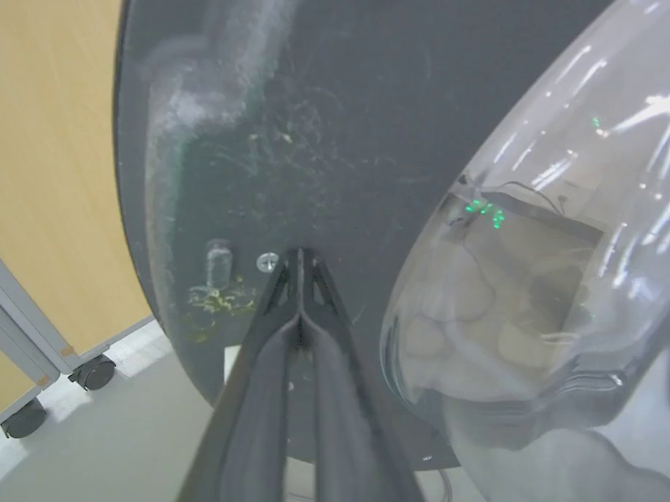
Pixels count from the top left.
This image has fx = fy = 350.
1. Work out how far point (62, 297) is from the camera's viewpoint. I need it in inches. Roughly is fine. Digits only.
19
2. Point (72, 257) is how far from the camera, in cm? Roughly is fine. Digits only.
48
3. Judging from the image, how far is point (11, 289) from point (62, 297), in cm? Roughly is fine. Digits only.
7
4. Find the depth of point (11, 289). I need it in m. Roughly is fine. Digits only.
0.43
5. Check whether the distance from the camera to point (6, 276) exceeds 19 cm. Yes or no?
Yes.
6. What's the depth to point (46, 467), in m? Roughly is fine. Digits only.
0.51
